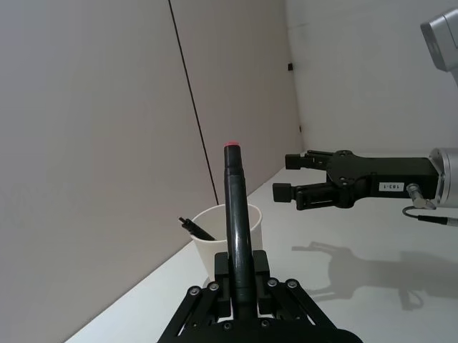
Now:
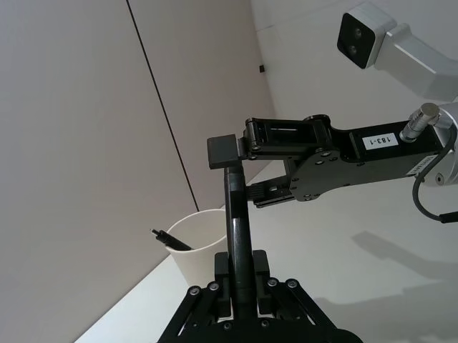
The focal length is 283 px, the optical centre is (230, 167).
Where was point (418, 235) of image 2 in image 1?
[441, 245]
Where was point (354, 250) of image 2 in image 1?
[374, 254]
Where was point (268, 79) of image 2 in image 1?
[296, 77]
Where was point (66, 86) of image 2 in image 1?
[105, 73]
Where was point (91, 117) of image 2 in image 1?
[126, 105]
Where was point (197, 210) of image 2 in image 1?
[218, 203]
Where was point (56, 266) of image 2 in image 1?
[85, 244]
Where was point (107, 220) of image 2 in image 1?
[134, 205]
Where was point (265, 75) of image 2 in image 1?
[293, 73]
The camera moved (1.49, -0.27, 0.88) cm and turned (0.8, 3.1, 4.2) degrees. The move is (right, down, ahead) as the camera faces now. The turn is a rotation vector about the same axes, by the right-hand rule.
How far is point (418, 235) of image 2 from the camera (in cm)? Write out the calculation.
Match in image 1: (441, 245)
Lens distortion: small
Corrected for the turn = (441, 245) rotated by (-0.8, -3.1, -4.2) degrees = (424, 232)
Shift in x = 424 − 418 = 6 px, too small to triangulate
Depth by eye ≈ 38.4 cm
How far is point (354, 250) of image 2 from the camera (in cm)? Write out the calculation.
Match in image 1: (374, 254)
Lens distortion: small
Corrected for the turn = (374, 254) rotated by (-0.8, -3.1, -4.2) degrees = (362, 246)
Shift in x = 362 − 354 = 8 px, too small to triangulate
Depth by eye ≈ 38.9 cm
